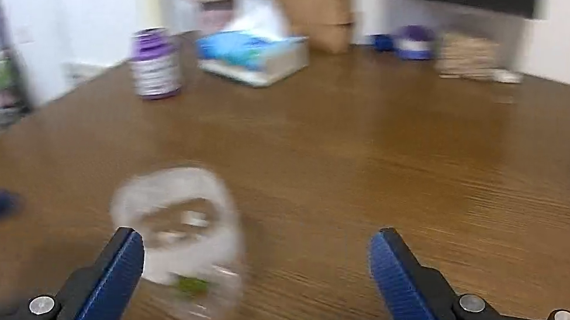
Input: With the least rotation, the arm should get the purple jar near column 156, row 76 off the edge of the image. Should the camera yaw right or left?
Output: right
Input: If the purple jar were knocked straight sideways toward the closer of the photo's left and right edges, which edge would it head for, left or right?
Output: left
